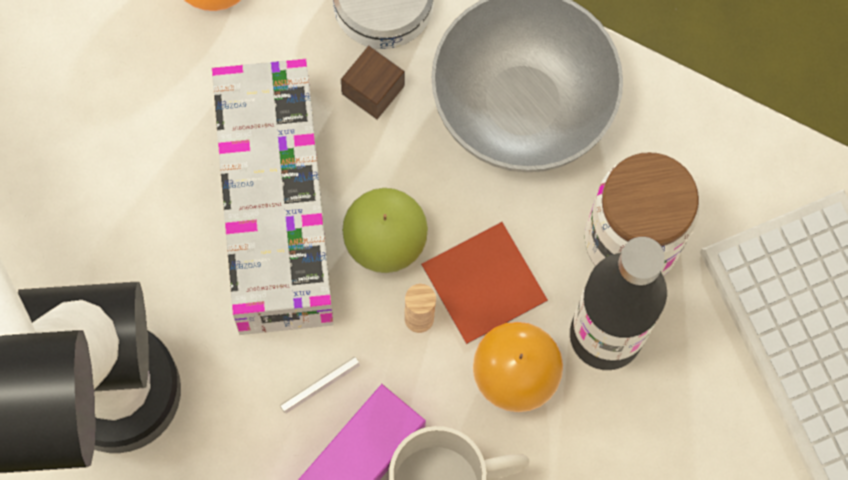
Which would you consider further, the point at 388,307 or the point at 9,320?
the point at 388,307

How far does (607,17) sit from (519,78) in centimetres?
85.3

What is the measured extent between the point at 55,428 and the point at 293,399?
514 mm

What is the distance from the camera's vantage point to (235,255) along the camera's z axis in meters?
1.492

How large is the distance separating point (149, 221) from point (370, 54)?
0.743ft

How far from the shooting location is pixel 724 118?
160.5 centimetres

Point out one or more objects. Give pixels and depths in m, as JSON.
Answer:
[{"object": "tile", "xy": [484, 282], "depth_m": 1.559}, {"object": "mug", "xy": [449, 458], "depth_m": 1.518}]

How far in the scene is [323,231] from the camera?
149.9 centimetres

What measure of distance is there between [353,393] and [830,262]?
399mm

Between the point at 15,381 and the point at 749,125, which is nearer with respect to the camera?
the point at 15,381

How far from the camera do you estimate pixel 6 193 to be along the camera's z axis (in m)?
1.576

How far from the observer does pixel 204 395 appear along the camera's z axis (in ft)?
5.028

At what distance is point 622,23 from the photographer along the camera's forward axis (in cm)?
243.2

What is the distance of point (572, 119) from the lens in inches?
62.81

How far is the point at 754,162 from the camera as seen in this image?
159.5cm

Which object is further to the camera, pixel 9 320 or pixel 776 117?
pixel 776 117

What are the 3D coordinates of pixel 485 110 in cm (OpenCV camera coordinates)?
(5.1, -10.8, 159.9)

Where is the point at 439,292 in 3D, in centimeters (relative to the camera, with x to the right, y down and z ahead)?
(1.3, 4.2, 155.6)
